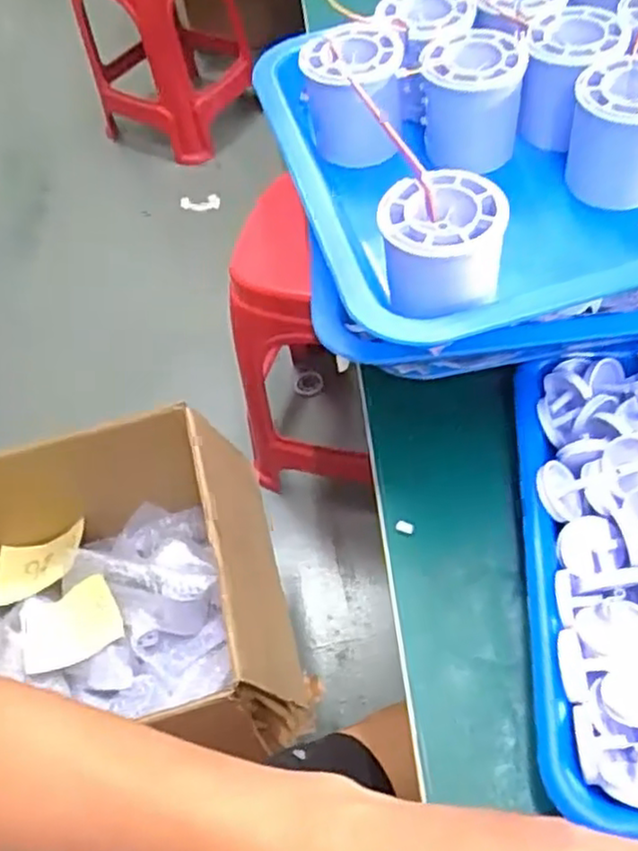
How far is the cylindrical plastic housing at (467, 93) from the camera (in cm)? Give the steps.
Edge pixels: (475, 29), (475, 173)
Real size ≈ 8.0 cm
Size in the image = 173 - 29 = 144 px
Focal length ≈ 700 px
Distance = focal length × real size / size in the image = 700 × 8.0 / 144 = 38.9 cm
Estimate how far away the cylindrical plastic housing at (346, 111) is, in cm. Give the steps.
Edge pixels: (350, 24), (350, 169)
Real size ≈ 8.2 cm
Size in the image = 169 - 24 = 145 px
Distance = focal length × real size / size in the image = 700 × 8.2 / 145 = 39.6 cm
